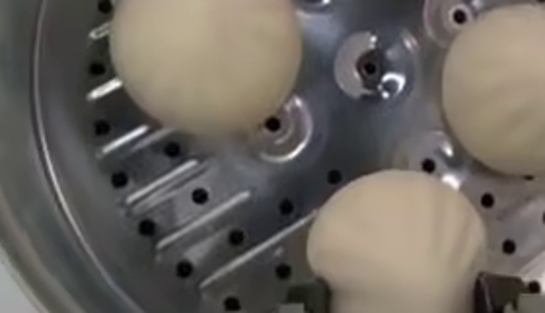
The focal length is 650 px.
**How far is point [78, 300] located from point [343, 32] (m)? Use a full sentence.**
Measured in 3D, the distance from point [78, 300] to point [343, 32] is 0.15 meters.

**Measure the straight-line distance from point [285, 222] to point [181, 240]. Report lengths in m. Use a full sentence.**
The Euclidean distance from point [285, 222] to point [181, 240] measures 0.04 meters.

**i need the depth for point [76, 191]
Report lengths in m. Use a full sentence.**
The range from the camera to point [76, 191] is 0.25 meters.

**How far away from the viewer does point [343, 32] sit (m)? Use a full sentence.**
The range from the camera to point [343, 32] is 0.27 meters.

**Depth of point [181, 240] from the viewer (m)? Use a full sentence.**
The depth at point [181, 240] is 0.27 meters.

